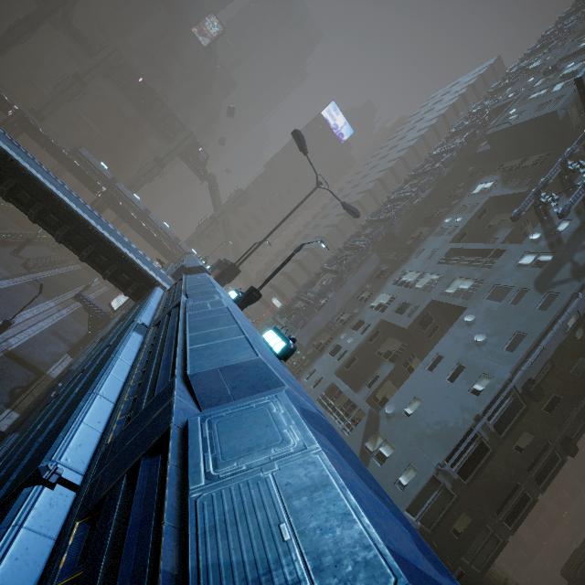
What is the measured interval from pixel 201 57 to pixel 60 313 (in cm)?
6624

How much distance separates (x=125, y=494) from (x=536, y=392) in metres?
19.1

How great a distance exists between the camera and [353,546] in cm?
147

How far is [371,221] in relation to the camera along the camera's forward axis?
34031 mm

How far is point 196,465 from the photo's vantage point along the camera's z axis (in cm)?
210

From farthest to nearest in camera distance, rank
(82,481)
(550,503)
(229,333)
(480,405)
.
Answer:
(550,503) → (480,405) → (229,333) → (82,481)

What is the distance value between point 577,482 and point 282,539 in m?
75.4

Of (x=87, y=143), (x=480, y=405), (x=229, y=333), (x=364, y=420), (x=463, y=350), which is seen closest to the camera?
(x=229, y=333)

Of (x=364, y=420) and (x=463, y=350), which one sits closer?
(x=463, y=350)

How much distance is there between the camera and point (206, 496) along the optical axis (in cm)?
184

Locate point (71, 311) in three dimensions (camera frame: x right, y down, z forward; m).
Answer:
(-24.98, 2.12, 33.09)

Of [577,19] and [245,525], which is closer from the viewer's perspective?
[245,525]

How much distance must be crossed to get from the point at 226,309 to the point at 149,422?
3676mm

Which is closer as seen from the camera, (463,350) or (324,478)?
(324,478)

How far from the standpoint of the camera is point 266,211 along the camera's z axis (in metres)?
77.9

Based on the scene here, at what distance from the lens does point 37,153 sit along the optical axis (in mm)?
72625

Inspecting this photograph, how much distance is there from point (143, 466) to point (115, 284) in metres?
15.4

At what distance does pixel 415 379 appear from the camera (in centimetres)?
1797

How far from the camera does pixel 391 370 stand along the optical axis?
21.8m

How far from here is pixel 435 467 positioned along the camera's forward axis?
13.9 m

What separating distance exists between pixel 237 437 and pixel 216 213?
61202 mm

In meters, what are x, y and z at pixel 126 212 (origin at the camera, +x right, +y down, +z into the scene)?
(-25.35, -12.22, 44.69)

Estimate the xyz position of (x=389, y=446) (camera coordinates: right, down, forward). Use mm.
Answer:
(5393, 8532, 16203)
